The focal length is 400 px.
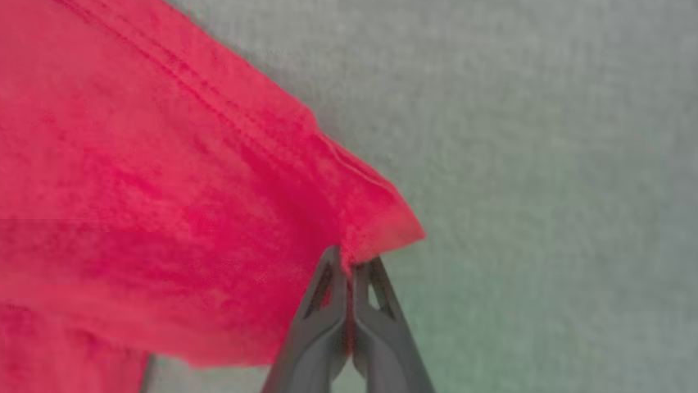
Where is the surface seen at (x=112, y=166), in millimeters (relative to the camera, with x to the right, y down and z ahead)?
(-78, -10, 133)

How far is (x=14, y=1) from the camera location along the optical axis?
0.442ft

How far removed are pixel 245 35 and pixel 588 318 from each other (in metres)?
0.15

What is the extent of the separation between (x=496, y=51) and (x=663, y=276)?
0.309 ft

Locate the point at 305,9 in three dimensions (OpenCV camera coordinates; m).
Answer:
(-0.015, -0.065, 0.145)

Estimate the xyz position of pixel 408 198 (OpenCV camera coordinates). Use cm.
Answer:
(2.0, 0.0, 13.7)

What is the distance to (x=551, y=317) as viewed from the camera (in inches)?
5.22

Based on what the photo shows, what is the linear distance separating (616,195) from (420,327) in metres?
0.08

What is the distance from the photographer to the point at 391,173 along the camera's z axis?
0.14 metres

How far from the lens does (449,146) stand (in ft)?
0.45

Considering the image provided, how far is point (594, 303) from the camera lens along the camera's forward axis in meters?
0.13

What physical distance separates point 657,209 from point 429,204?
7.6cm

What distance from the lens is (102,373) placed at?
0.13 metres

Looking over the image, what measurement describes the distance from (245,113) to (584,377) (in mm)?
143

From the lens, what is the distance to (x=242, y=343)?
4.97 inches

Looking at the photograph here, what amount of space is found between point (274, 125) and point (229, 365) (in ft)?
0.27

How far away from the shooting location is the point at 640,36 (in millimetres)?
139

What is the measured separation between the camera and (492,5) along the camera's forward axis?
14.2 centimetres
